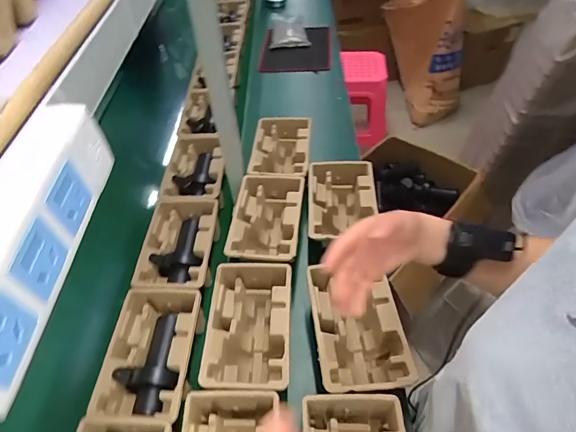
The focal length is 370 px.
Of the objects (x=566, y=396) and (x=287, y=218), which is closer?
(x=566, y=396)

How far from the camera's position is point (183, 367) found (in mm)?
599

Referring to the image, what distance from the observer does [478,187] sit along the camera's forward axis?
1390mm

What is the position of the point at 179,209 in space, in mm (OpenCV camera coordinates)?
(-250, -15, 824)

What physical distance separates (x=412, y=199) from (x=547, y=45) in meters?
0.64

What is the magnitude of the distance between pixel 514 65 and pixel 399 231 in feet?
3.69

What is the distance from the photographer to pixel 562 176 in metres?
0.88

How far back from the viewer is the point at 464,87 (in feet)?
6.70

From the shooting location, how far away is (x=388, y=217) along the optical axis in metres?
0.42

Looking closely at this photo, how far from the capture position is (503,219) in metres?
1.50

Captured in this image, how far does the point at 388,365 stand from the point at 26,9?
64.1 cm

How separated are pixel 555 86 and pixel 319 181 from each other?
732 mm

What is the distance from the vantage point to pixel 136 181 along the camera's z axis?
164.2 centimetres

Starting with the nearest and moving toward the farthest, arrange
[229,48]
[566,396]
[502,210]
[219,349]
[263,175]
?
[566,396], [219,349], [263,175], [229,48], [502,210]

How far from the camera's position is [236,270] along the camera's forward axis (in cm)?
71.4

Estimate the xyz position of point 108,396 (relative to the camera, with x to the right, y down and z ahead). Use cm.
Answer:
(-29.2, 29.4, 57.8)

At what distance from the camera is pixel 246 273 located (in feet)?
2.36

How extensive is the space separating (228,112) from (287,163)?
1.080 ft

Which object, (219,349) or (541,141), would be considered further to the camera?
(541,141)

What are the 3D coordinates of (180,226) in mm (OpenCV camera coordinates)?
(-243, 23, 807)

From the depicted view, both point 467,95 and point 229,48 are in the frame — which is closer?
point 229,48

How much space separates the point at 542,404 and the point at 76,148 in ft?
1.07

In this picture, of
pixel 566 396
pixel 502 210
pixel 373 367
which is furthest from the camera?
pixel 502 210
